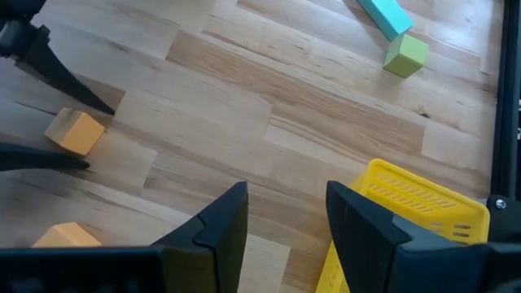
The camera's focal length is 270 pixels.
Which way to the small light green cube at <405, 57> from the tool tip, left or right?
right

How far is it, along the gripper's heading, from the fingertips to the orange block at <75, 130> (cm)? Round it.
11 centimetres

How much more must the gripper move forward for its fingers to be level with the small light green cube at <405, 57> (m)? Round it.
0.20 metres

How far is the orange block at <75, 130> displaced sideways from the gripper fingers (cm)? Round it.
left 16 centimetres

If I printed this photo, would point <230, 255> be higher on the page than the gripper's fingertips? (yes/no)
no

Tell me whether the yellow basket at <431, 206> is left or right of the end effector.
right

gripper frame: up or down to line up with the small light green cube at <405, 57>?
up

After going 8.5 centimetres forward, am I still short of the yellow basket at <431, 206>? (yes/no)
yes

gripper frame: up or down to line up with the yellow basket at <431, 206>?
down

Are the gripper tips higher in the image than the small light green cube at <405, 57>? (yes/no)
no

